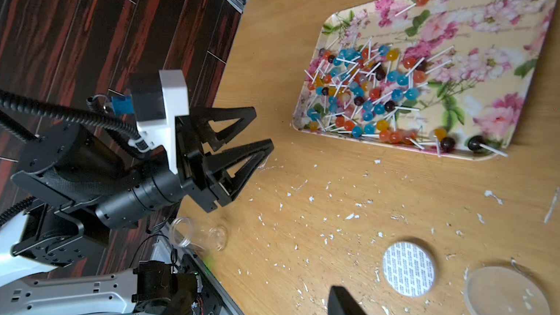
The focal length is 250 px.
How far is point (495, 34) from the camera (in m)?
0.271
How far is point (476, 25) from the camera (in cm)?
28.6
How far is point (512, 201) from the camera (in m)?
0.234
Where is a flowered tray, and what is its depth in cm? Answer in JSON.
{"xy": [485, 13], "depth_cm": 28.2}
